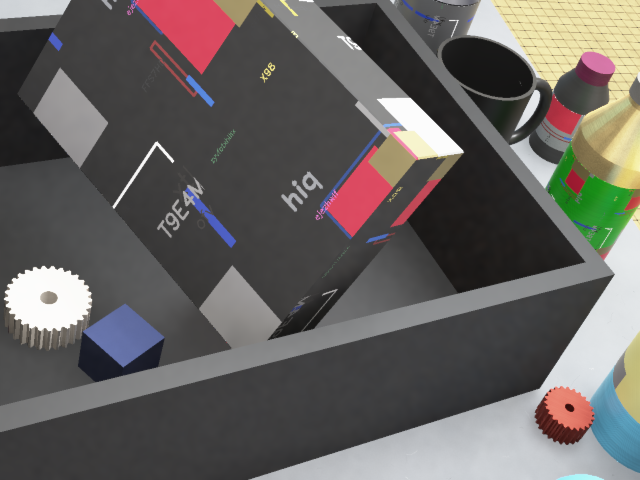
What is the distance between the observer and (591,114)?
75.8 centimetres

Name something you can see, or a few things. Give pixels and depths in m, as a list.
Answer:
- bottle [572,104]: 0.876 m

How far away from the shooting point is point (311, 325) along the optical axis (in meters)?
0.61

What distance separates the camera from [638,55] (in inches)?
107.07

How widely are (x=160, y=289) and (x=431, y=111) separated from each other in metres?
0.23

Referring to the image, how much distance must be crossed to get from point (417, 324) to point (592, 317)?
264 millimetres

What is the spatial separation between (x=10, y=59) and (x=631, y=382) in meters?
0.45

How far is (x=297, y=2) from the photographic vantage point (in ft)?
1.89

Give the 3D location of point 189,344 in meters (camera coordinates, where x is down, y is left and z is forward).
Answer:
(0.067, 0.084, 0.679)

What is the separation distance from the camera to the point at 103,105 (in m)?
0.61

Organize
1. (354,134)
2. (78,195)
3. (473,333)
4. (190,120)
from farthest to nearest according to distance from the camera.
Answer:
1. (78,195)
2. (473,333)
3. (190,120)
4. (354,134)

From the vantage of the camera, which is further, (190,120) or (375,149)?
(190,120)

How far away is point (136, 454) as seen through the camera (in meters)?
0.54

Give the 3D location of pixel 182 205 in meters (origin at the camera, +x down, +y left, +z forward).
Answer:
(-0.019, 0.077, 0.591)

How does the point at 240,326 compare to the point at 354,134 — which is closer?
the point at 354,134

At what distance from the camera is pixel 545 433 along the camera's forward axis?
70.3 cm

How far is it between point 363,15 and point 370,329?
322 millimetres

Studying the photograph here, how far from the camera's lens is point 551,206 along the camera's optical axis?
2.230 feet
